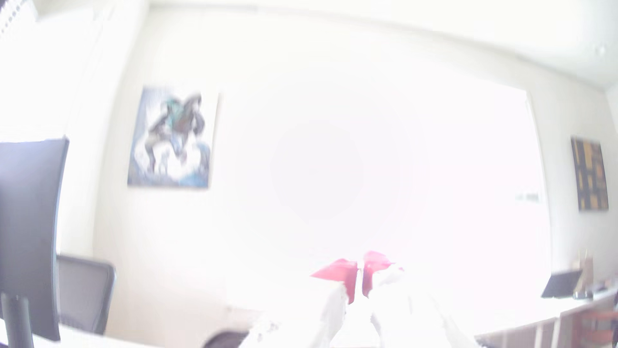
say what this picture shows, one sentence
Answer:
An overexposed wrist-camera view of a bright white room, with pink-tipped gripper fingers at the bottom, pictures on the walls and desks at the sides.
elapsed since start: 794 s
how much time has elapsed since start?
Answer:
794 s
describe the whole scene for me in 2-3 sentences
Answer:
The view is a very bright, washed-out room with white walls, a colourful painting on the left and a darker picture on the right. A dark monitor and a chair are on the left, and a desk with some items is on the right. The gripper with pink tips shows at the bottom centre.
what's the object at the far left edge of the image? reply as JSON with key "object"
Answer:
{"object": "monitor"}
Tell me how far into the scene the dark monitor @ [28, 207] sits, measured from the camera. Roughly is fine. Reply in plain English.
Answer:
That's 0.4m.
